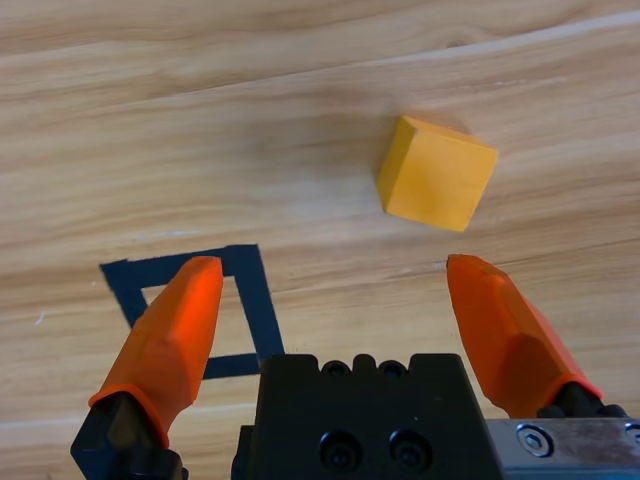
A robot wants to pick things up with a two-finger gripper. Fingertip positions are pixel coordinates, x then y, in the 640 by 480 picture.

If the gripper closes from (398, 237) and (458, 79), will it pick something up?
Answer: Yes

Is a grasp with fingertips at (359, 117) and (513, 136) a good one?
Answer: Yes

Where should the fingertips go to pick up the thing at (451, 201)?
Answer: [[415, 228], [437, 90]]

